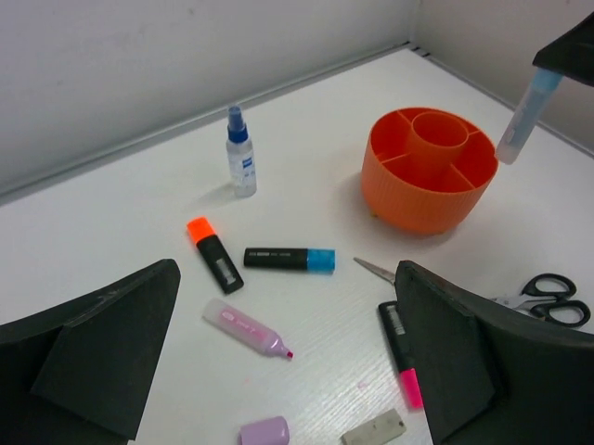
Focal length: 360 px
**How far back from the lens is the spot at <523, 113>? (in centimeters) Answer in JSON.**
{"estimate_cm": 34.7}

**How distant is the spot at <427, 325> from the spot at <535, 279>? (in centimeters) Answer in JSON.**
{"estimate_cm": 38.1}

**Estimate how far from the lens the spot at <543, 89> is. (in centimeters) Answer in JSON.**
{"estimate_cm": 32.5}

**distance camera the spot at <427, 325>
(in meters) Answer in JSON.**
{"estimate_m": 0.114}

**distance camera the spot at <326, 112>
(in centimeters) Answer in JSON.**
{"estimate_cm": 59.9}

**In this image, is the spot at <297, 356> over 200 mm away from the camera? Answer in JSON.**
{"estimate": true}

